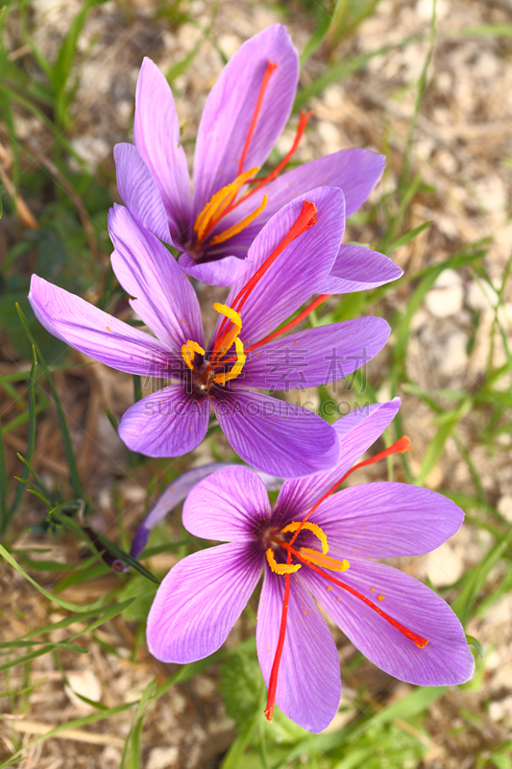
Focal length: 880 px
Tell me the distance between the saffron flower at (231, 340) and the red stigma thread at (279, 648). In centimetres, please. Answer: approx 5.4 centimetres
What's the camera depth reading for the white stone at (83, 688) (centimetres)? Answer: Close to 18.5 centimetres.
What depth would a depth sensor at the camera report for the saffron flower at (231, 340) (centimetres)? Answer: Roughly 15.5 centimetres from the viewpoint.
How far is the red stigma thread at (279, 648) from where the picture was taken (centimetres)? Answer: I'd say 14.9 centimetres.
